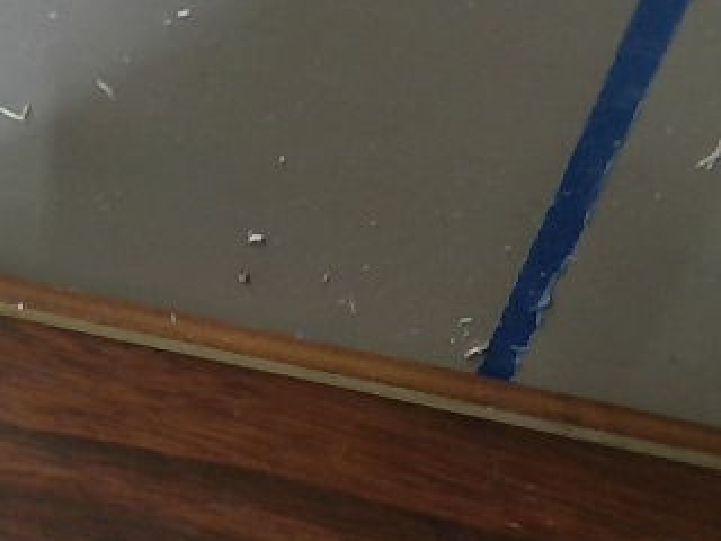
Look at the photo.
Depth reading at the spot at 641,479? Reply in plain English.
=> Its depth is about 0.276 m.
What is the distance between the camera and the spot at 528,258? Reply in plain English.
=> It's roughly 0.265 m from the lens.
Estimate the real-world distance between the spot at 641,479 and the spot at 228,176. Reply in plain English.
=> It comes to 0.128 m.
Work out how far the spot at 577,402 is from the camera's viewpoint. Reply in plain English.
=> Maybe 0.288 m.
